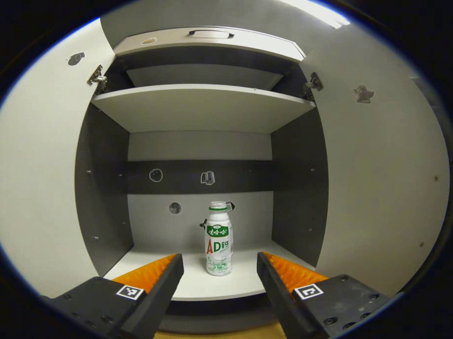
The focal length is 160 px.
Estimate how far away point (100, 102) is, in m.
0.23
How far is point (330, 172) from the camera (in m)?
0.27
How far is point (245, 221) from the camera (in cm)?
52.7
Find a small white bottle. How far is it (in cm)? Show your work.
Location: (219, 240)
Edges: (204, 238), (233, 238)
Size in the image = 233 - 204 = 29 px
Actual size: about 6.2 cm
Depth = focal length * actual size / size in the image = 160 * 6.2 / 29 = 34.2 cm
